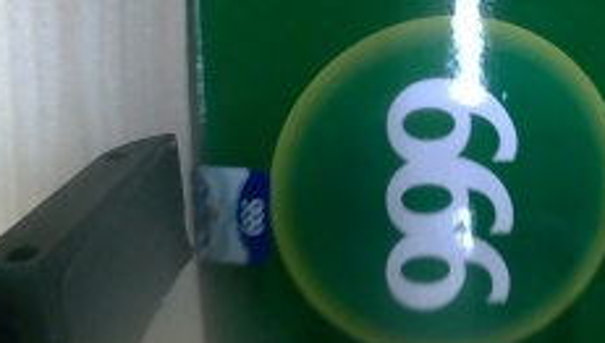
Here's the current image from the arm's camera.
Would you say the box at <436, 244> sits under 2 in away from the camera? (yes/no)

No.

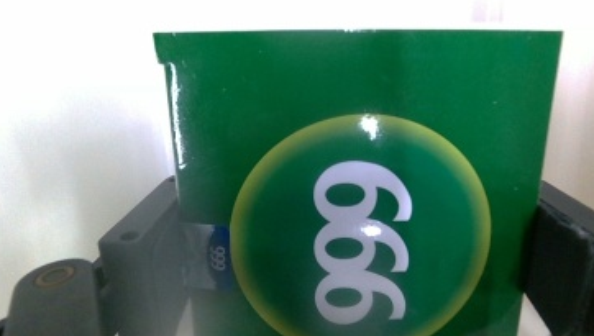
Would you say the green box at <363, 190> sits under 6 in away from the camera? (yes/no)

Yes.

